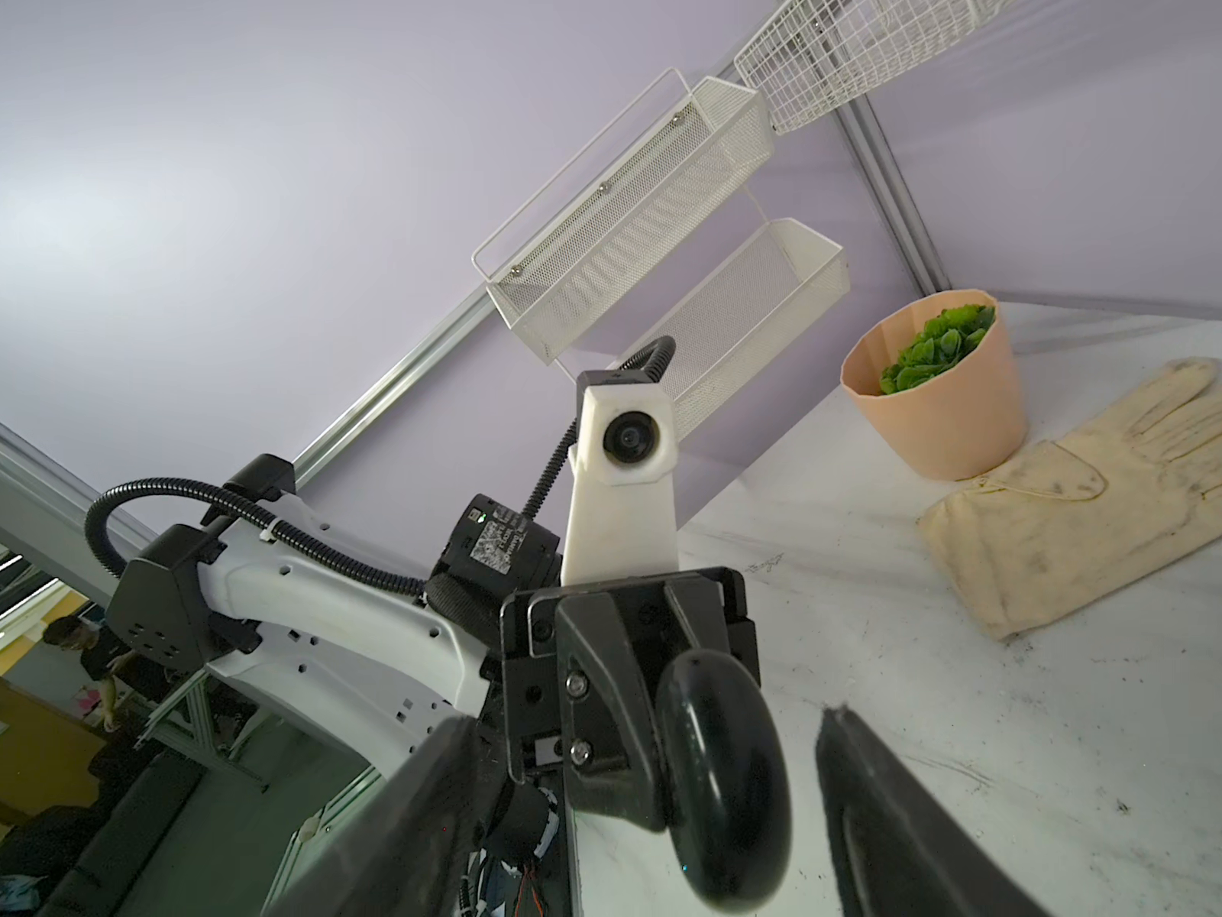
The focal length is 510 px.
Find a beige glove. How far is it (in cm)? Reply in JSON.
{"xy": [1101, 504], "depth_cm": 37.9}
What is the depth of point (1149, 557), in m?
0.337
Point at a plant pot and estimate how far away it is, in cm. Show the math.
Location: (953, 425)
Opposite edges: (912, 303), (952, 479)
Span in the image = √((952 - 912)² + (479 - 303)²) = 180 px
Actual span ≈ 16.5 cm
Distance from the camera = focal length × actual span / span in the image = 510 × 16.5 / 180 = 46.8 cm
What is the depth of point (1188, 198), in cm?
41.9
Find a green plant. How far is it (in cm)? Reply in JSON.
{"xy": [953, 332], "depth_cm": 42.7}
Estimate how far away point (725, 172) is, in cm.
52.7
